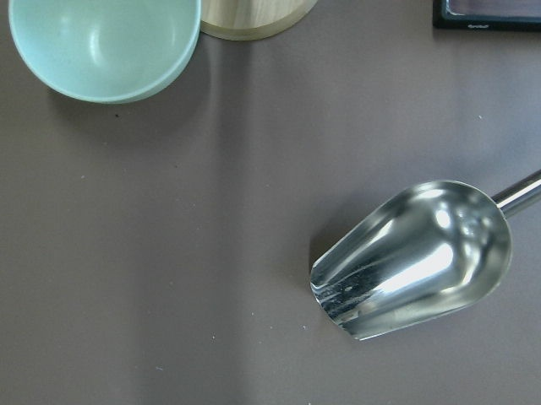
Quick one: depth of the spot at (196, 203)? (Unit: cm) The distance between the lens and the spot at (196, 203) is 32.4 centimetres.
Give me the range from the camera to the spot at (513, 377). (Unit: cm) Looking through the camera, the spot at (513, 377) is about 31.7 centimetres away.
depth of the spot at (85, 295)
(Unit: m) Along the camera's viewing axis, the spot at (85, 295) is 0.323 metres out.
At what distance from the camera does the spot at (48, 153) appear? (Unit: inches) Seen from the camera, the spot at (48, 153) lies at a depth of 12.8 inches.
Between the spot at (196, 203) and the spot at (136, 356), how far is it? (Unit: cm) The Euclidean distance from the spot at (136, 356) to the spot at (196, 203) measures 13.5 centimetres.
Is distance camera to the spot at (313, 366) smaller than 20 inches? Yep.
